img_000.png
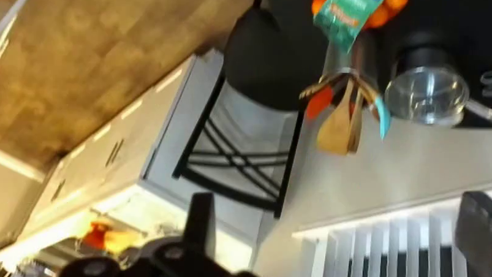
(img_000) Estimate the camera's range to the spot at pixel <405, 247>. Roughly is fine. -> 1.5 m
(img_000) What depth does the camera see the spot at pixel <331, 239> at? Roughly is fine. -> 1.8 m
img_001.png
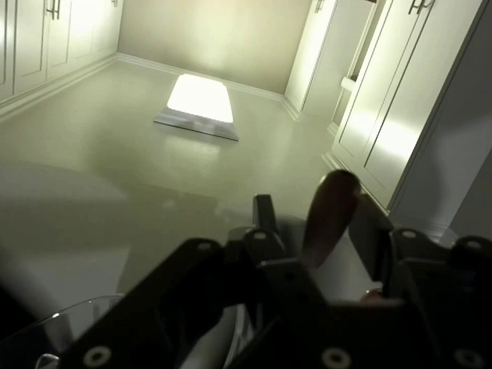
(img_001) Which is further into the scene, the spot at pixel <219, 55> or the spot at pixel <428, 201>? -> the spot at pixel <219, 55>
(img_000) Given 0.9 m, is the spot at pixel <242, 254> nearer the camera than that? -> no
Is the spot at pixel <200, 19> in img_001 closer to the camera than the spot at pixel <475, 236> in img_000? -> no
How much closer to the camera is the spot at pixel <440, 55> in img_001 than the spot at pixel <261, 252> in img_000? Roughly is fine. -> 0.4 m
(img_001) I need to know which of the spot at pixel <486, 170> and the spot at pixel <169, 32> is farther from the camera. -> the spot at pixel <169, 32>
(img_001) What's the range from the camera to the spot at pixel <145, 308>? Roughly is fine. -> 0.1 m
